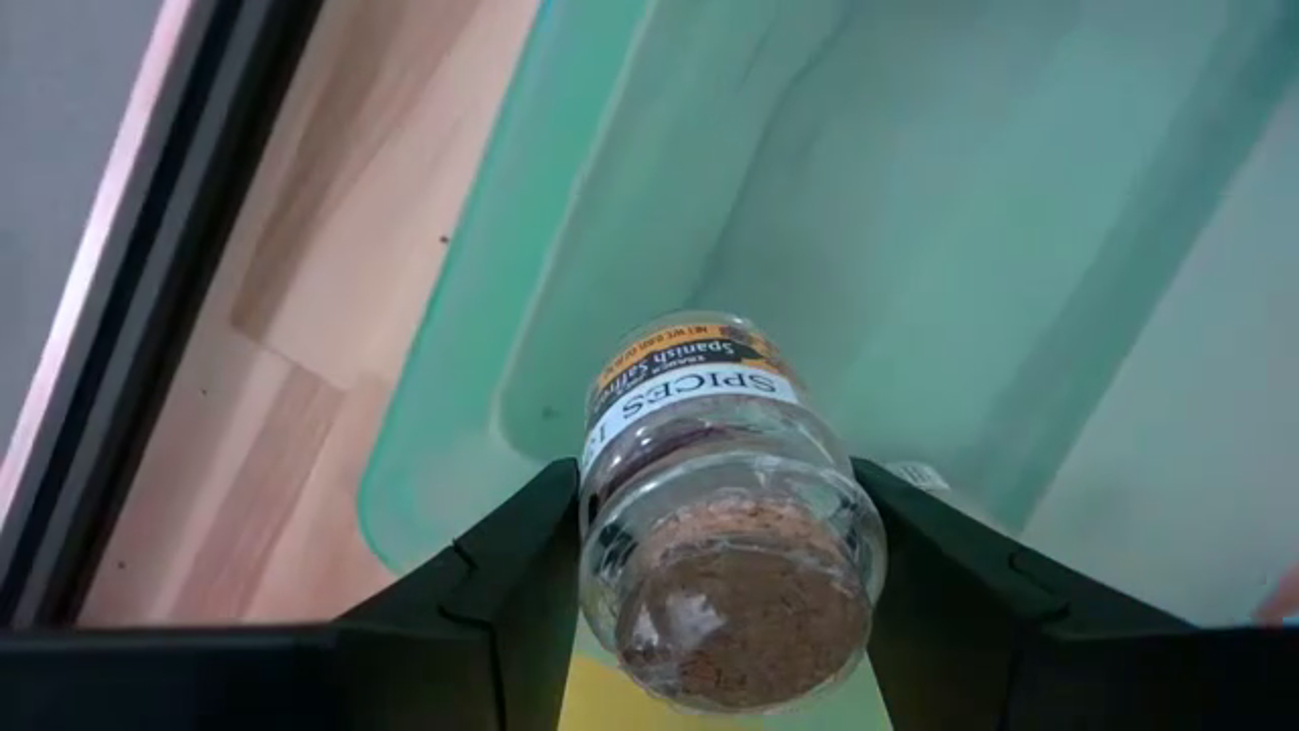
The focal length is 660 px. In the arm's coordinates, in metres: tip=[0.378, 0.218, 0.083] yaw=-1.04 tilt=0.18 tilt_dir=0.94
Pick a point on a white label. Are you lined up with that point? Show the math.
White label: pixel (715, 378)
Where the gripper would land: (715, 486)
Gap right in the picture ≈ 0.000 m
Gap up in the picture ≈ 0.021 m
Picture right, in the arm's axes = (cos(yaw), sin(yaw)) = (cos(-1.04), sin(-1.04)) = (0.506, -0.862)
Picture up, in the arm's axes = (-sin(yaw), cos(yaw)) = (0.862, 0.506)
Move = gap right × picture right + gap up × picture up = 0.000 × (0.506, -0.862) + 0.021 × (0.862, 0.506) = (0.018, 0.011) m
New position = tip + move = (0.378, 0.218) + (0.018, 0.011) = (0.396, 0.229) m
Length of the move = √(0.018² + 0.011²) = 0.021 m
Lined up (within 0.02 m)? 0.021 ≥ 0.02, so no
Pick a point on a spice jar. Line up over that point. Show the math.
Spice jar: pixel (733, 528)
Where the gripper would land: (715, 486)
Gap right in the picture ≈ 0.002 m
Gap up in the picture ≈ 0.009 m, after correcting for the viewing angle (in raw pixels, the point is below the landing spot)
Picture right, in the arm's axes = (cos(yaw), sin(yaw)) = (cos(-1.04), sin(-1.04)) = (0.506, -0.862)
Picture up, in the arm's axes = (-sin(yaw), cos(yaw)) = (0.862, 0.506)
Move = gap right × picture right + gap up × picture up = 0.002 × (0.506, -0.862) + 0.009 × (0.862, 0.506) = (0.009, 0.003) m
New position = tip + move = (0.378, 0.218) + (0.009, 0.003) = (0.387, 0.221) m
Length of the move = √(0.009² + 0.003²) = 0.009 m
Lined up before moving (within 0.02 m)? 0.009 < 0.02, so yes
